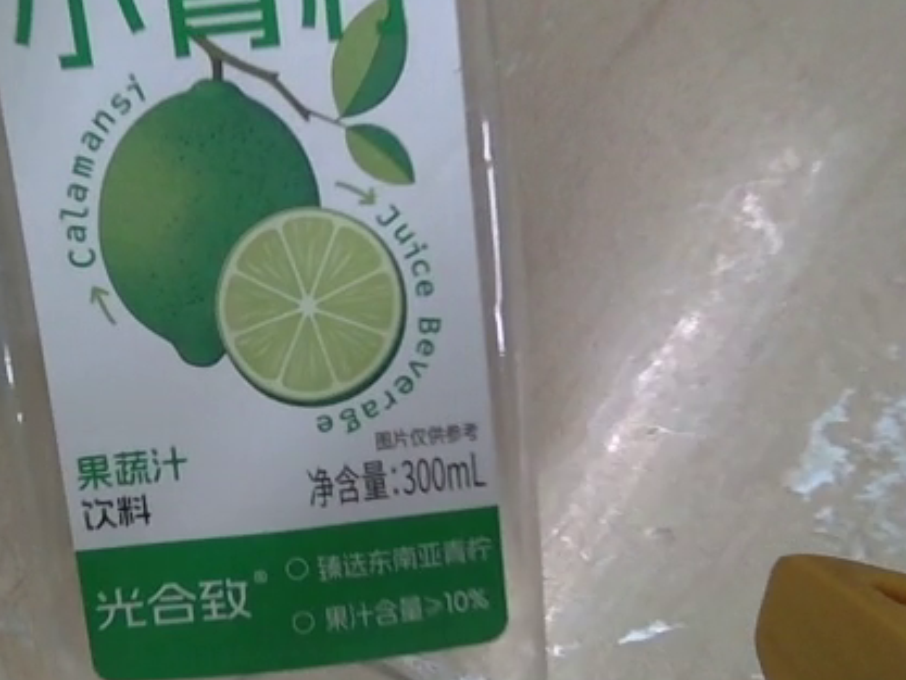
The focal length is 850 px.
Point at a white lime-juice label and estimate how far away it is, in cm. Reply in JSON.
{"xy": [229, 72], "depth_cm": 9.4}
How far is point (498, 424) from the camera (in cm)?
10.3
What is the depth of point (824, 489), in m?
0.148
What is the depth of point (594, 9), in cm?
13.6
